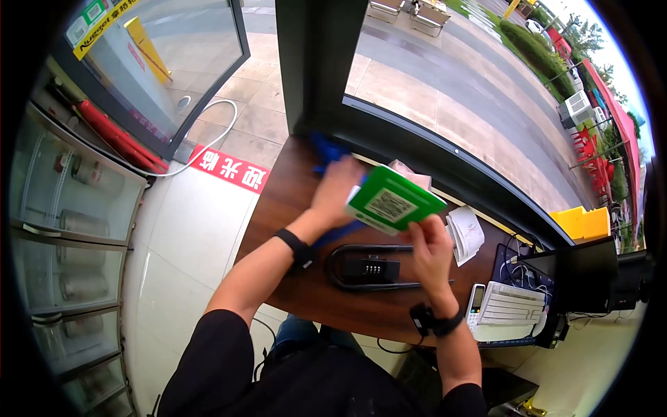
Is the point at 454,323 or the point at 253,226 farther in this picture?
the point at 253,226

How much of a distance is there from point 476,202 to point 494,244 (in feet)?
0.536

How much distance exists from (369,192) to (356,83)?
5.887 ft

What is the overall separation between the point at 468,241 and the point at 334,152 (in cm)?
42.0

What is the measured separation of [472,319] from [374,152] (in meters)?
0.530

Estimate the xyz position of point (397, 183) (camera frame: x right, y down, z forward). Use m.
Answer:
(0.083, -0.035, 0.272)

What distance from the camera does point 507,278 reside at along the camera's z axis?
1.627ft

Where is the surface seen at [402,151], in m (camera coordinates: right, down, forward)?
(0.162, -0.141, 0.481)

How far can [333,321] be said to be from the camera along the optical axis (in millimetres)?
418

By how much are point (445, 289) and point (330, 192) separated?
0.289 meters

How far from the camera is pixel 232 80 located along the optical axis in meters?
1.549

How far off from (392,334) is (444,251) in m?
0.257

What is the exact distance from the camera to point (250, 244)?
1.432 ft

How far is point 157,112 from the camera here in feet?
3.891

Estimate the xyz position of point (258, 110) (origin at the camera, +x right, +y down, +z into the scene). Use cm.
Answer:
(-65.2, -85.3, 161.3)

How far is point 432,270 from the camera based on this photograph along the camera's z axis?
0.299 m

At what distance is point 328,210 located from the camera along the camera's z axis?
0.412m

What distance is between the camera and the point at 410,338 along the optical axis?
0.417 metres

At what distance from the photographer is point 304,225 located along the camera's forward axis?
15.23 inches
